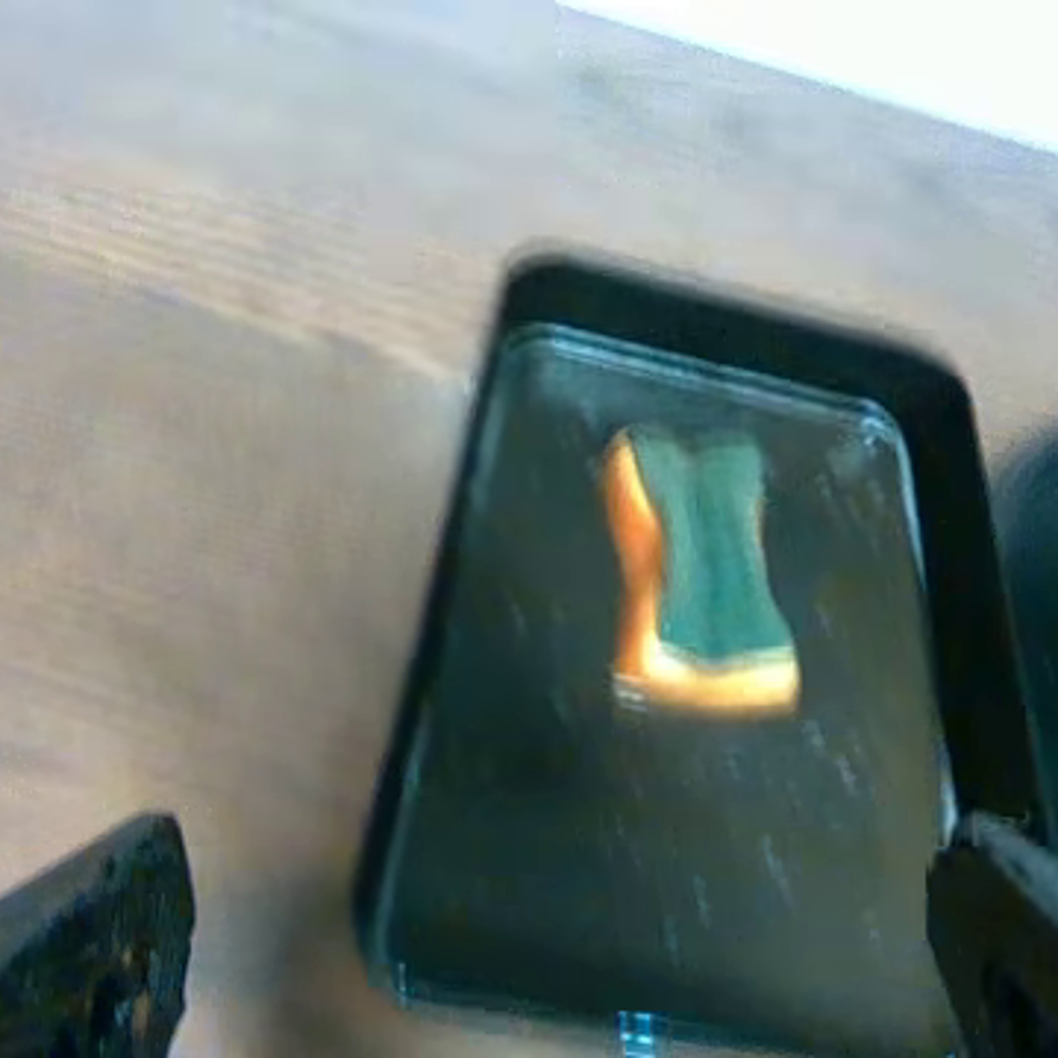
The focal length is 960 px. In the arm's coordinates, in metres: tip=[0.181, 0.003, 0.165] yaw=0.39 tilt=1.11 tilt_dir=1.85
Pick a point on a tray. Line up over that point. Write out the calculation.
Tray: at (468, 733)
Going straight down, the gripper lands: below the image
Offset right in the image ≈ 0.010 m
Offset up in the image ≈ 0.093 m
Image right, in the arm's axes = (cos(yaw), sin(yaw)) = (cos(0.39), sin(0.39)) = (0.925, 0.380)
Image up, in the arm's axes = (-sin(yaw), cos(yaw)) = (-0.380, 0.925)
Move = offset right * image right + offset up * image up = 0.010 * (0.925, 0.380) + 0.093 * (-0.380, 0.925) = (-0.026, 0.090) m
Target = tip + move = (0.181, 0.003) + (-0.026, 0.090) = (0.155, 0.093) m
Length of the move = sqrt((-0.026)^2 + 0.090^2) = 0.094 m
Already lined up (within 0.02 m)? 0.094 >= 0.02, so no
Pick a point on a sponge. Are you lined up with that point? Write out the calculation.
Sponge: at (703, 574)
Going straight down, the gripper lands: below the image
Offset right in the image ≈ 0.076 m
Offset up in the image ≈ 0.141 m
Image right, in the arm's axes = (cos(yaw), sin(yaw)) = (cos(0.39), sin(0.39)) = (0.925, 0.380)
Image up, in the arm's axes = (-sin(yaw), cos(yaw)) = (-0.380, 0.925)
Move = offset right * image right + offset up * image up = 0.076 * (0.925, 0.380) + 0.141 * (-0.380, 0.925) = (0.017, 0.159) m
Target = tip + move = (0.181, 0.003) + (0.017, 0.159) = (0.198, 0.162) m
Length of the move = sqrt(0.017^2 + 0.159^2) = 0.160 m
Lined up (within 0.02 m)? 0.160 >= 0.02, so no
